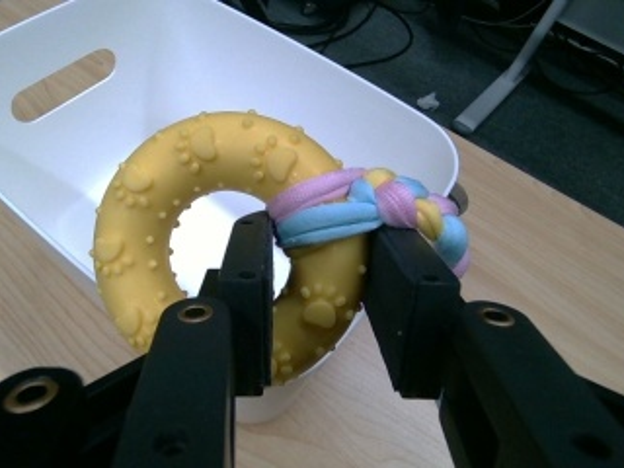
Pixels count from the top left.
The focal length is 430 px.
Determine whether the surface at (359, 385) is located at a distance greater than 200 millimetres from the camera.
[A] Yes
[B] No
A
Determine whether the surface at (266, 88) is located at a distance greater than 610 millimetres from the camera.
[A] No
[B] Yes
A
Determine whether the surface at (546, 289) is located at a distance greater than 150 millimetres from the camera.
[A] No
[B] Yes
B
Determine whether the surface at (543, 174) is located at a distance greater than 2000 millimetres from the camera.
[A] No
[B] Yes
A
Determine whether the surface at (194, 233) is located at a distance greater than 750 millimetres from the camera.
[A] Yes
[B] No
B
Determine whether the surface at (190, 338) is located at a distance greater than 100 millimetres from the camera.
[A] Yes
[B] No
B
